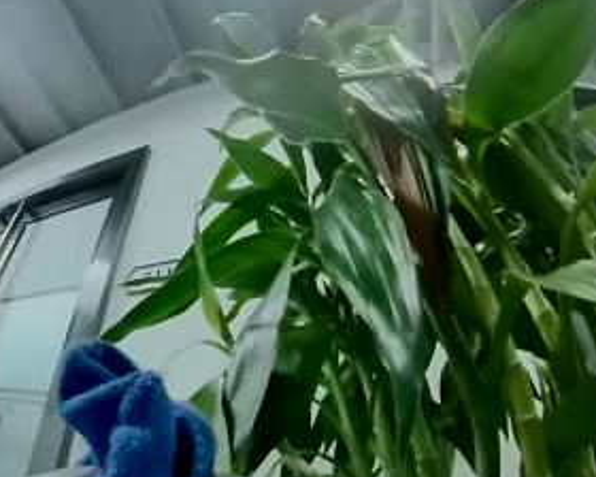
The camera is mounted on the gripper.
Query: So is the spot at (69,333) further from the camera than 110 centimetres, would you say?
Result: no
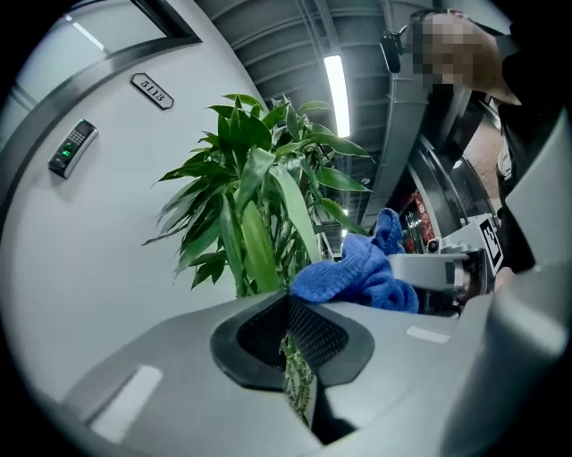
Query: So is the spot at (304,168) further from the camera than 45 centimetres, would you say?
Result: no
